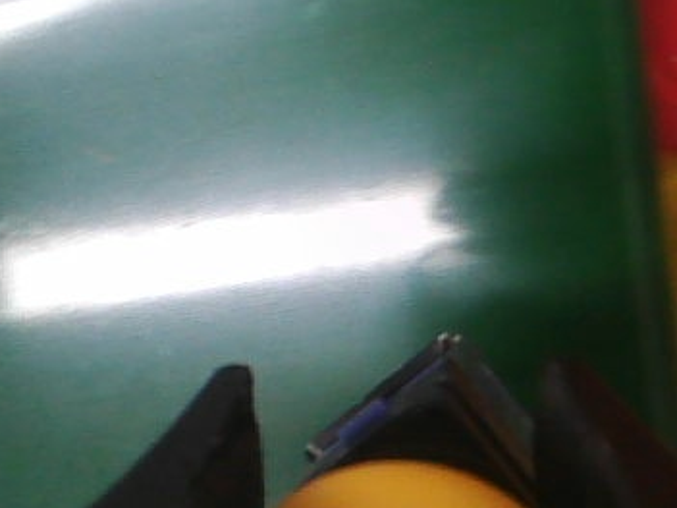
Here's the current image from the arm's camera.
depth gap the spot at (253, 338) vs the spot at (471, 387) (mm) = 77
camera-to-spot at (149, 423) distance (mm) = 226
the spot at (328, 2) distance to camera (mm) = 214
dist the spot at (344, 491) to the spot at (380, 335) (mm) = 121
